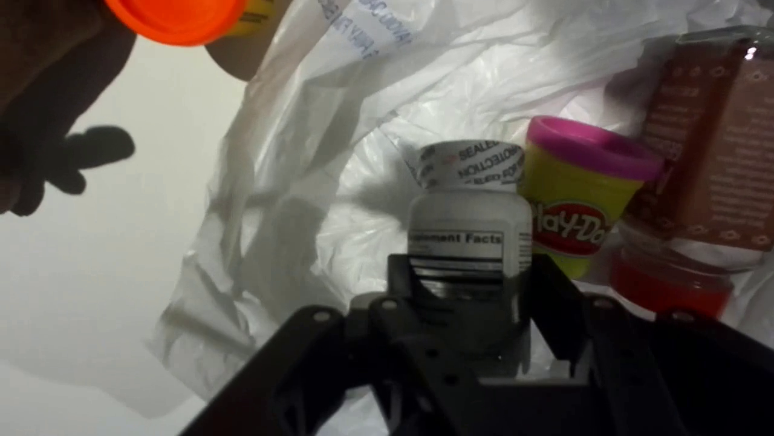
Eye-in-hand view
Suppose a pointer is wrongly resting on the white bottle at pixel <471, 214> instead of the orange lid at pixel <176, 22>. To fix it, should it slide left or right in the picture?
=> left
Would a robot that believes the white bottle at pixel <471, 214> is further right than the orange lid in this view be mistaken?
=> no
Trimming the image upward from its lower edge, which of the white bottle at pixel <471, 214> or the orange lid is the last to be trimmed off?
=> the orange lid
